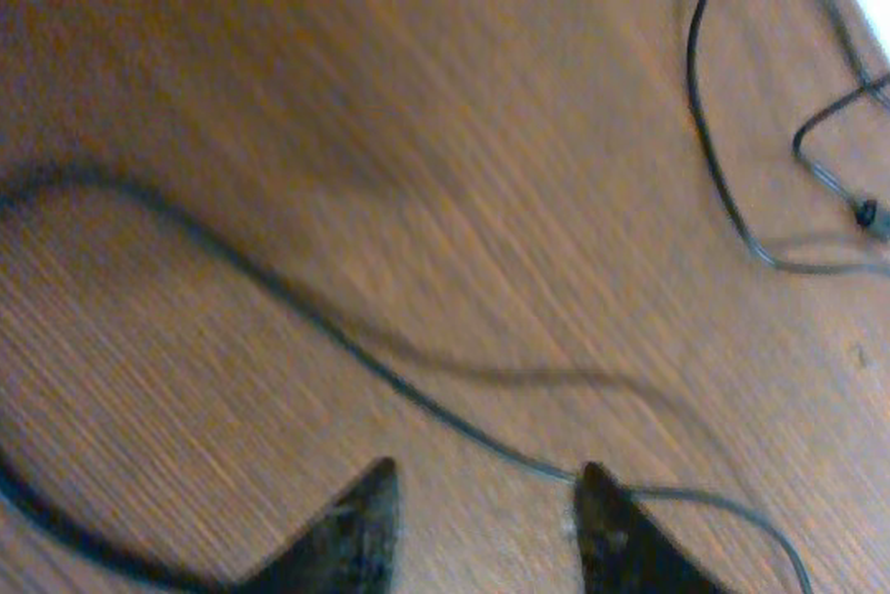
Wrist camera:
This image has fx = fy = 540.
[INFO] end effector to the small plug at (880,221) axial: 6.8 inches
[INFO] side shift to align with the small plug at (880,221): right 7.2 inches
